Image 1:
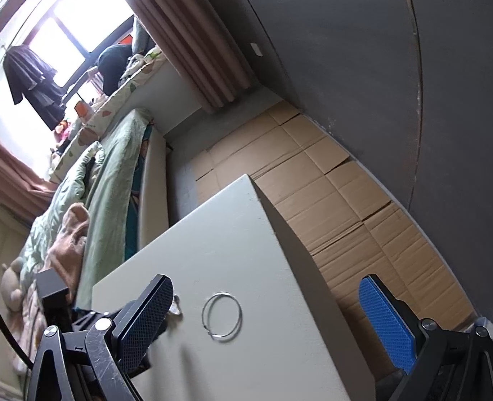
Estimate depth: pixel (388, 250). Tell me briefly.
Somewhere near 53.8 centimetres.

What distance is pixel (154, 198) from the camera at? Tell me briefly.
The camera is 96.1 centimetres from pixel (154, 198).

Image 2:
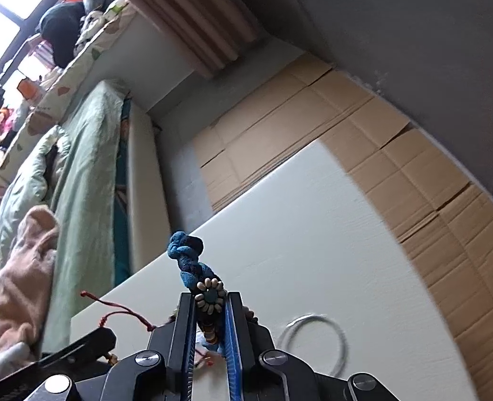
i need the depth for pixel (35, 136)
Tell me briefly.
Pixel (35, 136) sits about 144.3 centimetres away.

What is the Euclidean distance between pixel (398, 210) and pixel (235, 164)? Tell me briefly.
roughly 62.0 centimetres

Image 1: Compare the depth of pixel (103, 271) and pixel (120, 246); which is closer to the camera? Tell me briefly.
The closer one is pixel (103, 271).

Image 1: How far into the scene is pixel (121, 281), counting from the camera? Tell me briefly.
Its depth is about 35.3 centimetres.

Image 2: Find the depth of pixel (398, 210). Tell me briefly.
It's roughly 64.4 centimetres from the lens.

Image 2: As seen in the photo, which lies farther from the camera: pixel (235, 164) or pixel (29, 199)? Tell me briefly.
Farther: pixel (235, 164)

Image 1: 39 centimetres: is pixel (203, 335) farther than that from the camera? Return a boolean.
False

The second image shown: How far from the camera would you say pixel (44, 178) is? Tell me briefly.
Around 77.8 centimetres.

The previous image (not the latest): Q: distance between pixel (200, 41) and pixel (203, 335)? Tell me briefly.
I'd say 153.1 centimetres.

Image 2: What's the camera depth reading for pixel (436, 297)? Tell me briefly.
Roughly 49.4 centimetres from the viewpoint.

